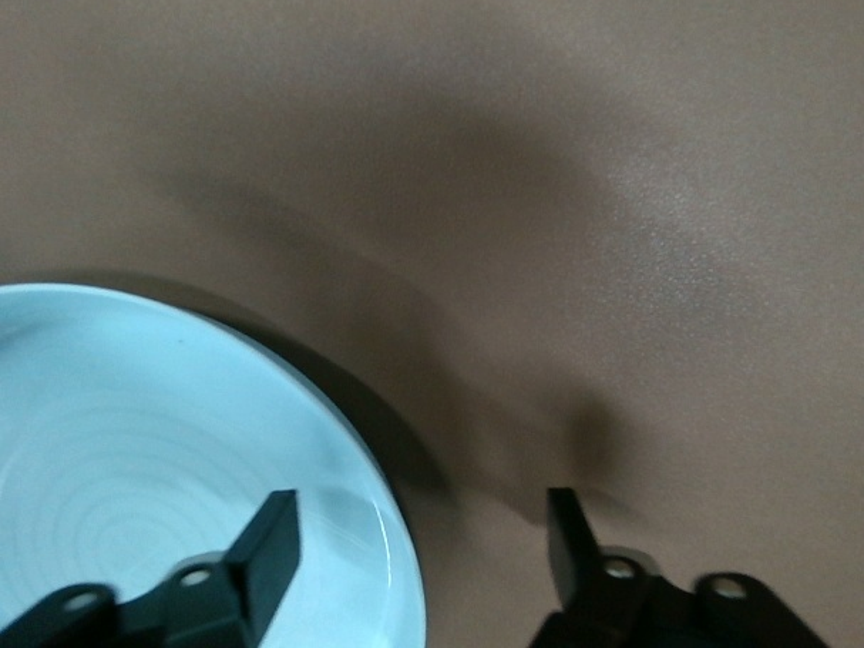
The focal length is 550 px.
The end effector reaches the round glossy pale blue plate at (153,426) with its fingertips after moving 0.081 metres left, 0.024 metres up and 0.004 metres forward.
